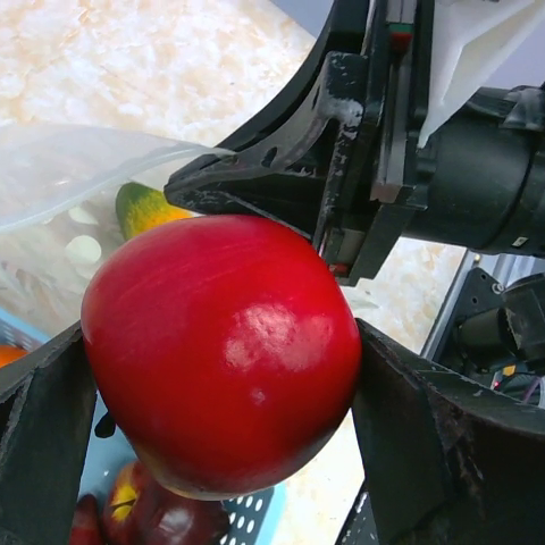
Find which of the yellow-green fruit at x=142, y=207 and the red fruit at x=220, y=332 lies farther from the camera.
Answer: the yellow-green fruit
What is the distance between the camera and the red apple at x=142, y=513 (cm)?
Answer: 28.6 cm
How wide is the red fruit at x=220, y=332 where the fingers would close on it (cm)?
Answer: 6.6 cm
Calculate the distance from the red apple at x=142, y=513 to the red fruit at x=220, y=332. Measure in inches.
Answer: 9.5 in
